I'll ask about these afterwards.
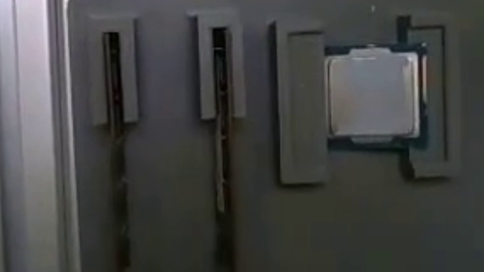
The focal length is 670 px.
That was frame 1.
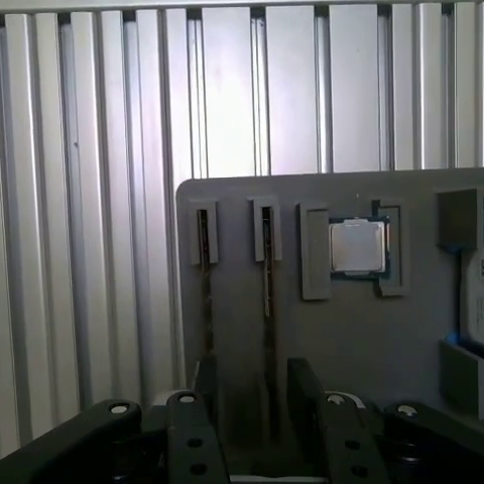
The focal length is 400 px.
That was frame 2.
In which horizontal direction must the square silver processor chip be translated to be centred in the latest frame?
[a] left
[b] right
[a]
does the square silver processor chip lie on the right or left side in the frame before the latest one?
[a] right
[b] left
[a]
